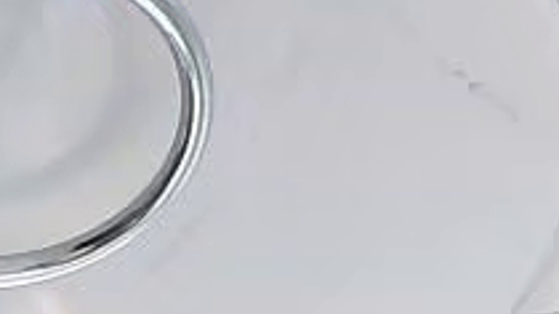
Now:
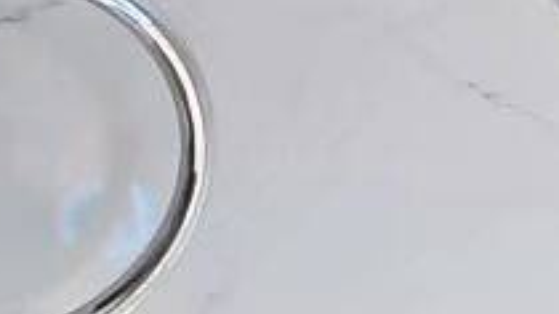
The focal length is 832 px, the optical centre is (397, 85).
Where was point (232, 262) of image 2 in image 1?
[210, 202]
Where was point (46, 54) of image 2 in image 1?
out of view
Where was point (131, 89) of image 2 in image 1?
[144, 39]
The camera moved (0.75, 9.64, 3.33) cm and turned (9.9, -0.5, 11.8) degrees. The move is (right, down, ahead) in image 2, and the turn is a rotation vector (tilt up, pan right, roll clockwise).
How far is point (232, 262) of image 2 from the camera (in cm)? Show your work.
Match in image 1: (210, 202)
Lens distortion: small
Corrected for the turn = (210, 202) rotated by (-9.9, 0.5, -11.8) degrees = (254, 390)
Shift in y = 390 - 262 = 128 px
Pixels from centre = 390 - 85 = 305 px
Depth = (focal length * move down - pixels from centre * move ahead) / shift = (832 * 9.64 - 305 * 3.33) / 128 = (8020.48 - 1015.65) / 128 = 7004.83 / 128 = 54.7 cm
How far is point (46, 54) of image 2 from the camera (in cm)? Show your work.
Match in image 1: out of view, so can't triangulate
Depth ≈ 49.2 cm
